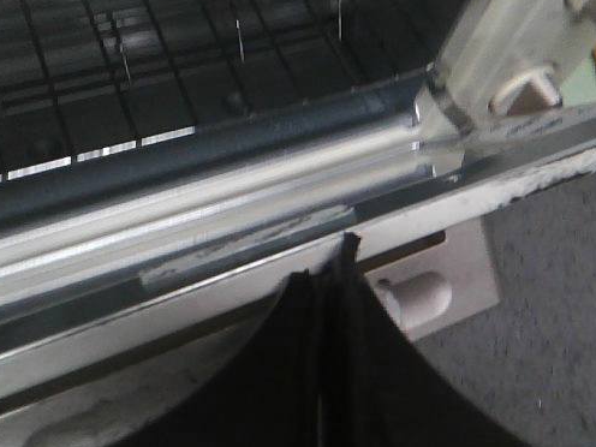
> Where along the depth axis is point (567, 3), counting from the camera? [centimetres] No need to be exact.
It's about 21 cm away.
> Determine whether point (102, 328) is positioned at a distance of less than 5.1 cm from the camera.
no
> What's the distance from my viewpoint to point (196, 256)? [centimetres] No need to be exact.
Its depth is about 13 cm.
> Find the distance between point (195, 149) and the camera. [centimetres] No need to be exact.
I'd say 28 cm.
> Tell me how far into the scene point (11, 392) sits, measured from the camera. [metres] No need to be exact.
Roughly 0.12 m.
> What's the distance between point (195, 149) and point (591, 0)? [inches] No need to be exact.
They're about 7 in apart.
